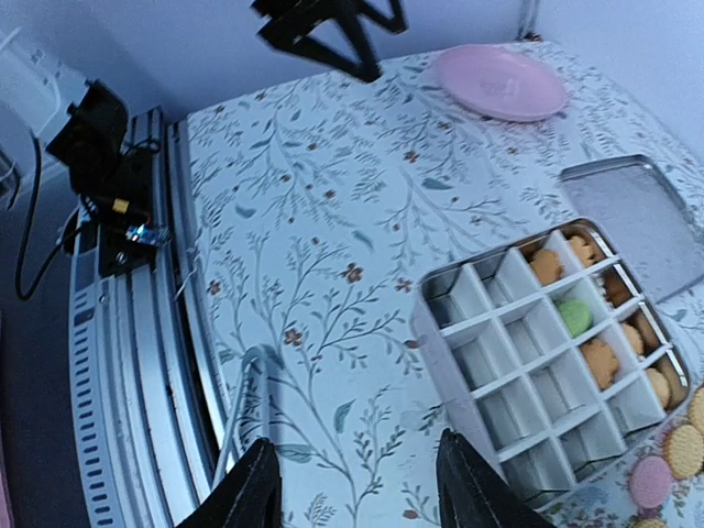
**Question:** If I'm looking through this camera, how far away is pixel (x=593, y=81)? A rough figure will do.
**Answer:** Roughly 50 centimeters.

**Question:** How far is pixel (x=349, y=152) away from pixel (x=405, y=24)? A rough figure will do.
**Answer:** 17 centimeters

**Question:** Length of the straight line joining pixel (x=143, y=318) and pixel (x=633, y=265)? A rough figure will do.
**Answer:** Estimated: 49 centimeters.

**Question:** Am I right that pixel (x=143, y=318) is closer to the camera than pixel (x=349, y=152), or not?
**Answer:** yes

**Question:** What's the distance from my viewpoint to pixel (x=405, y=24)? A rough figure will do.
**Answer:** It's 28 centimeters away.

